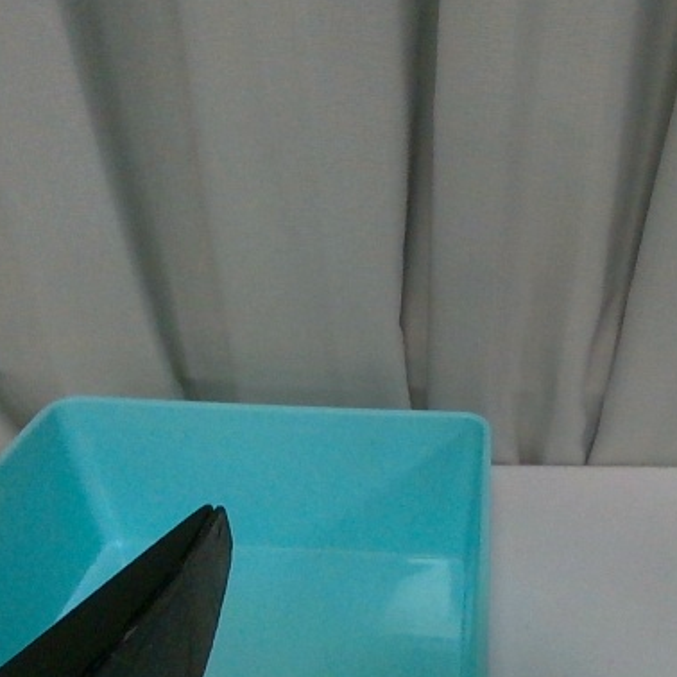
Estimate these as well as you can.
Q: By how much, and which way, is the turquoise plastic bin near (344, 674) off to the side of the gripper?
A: 58mm left.
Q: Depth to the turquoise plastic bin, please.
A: Maybe 366mm.
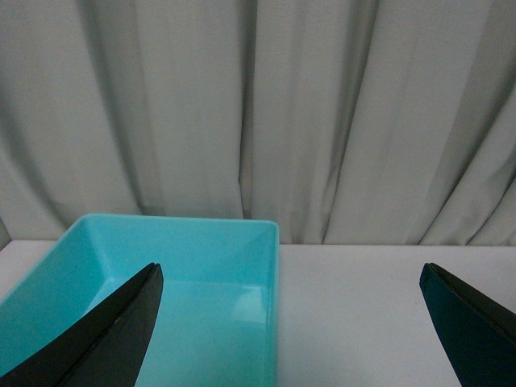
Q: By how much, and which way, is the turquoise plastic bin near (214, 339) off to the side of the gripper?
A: 58mm left.
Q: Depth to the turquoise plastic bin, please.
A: Maybe 366mm.
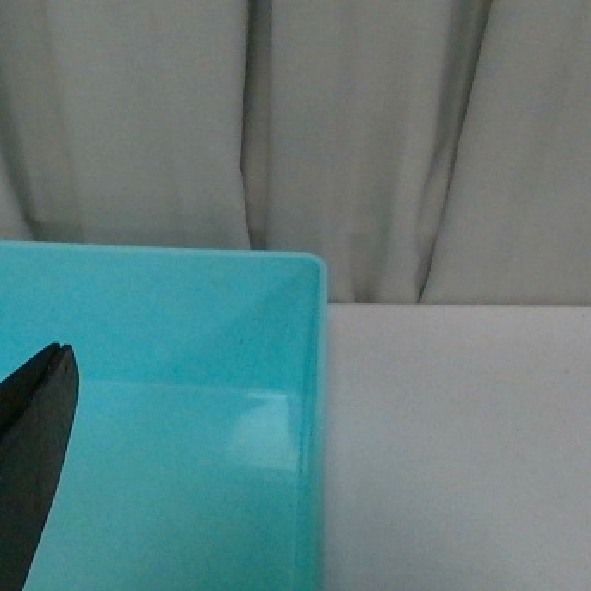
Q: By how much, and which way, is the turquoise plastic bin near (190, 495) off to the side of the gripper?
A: 57mm left.
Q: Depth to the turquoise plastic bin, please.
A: Maybe 372mm.
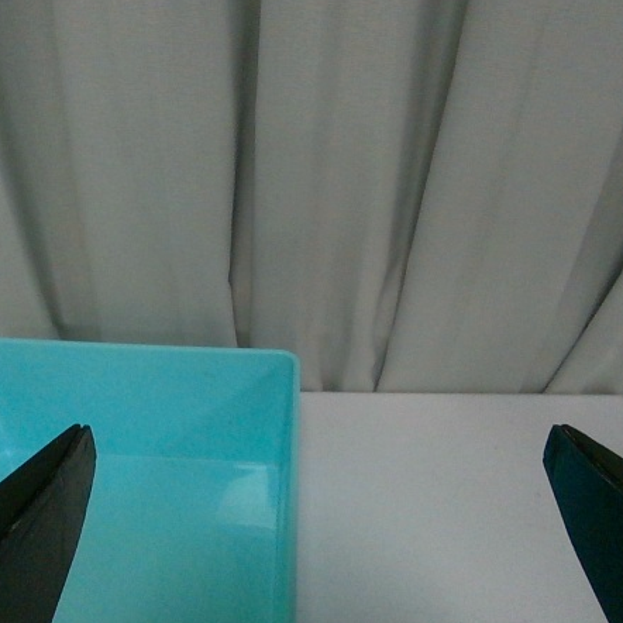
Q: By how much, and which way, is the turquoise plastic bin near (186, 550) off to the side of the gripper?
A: 57mm left.
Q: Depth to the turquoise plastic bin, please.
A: Maybe 371mm.
